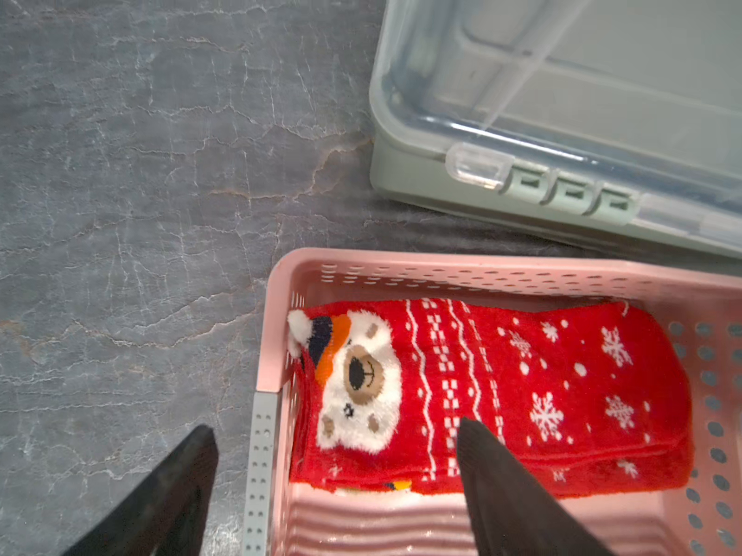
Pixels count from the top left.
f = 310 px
### What's the left-right and up-down distance between where the gripper is pointing and the basket at (378,518)? Roughly is fine. Tell me briefly.
Shift 0.03 meters right and 0.15 meters down.

### remaining TCP advance to the basket at (378,518)? Roughly is fine. Tell me briefly.
That'd be 0.06 meters.

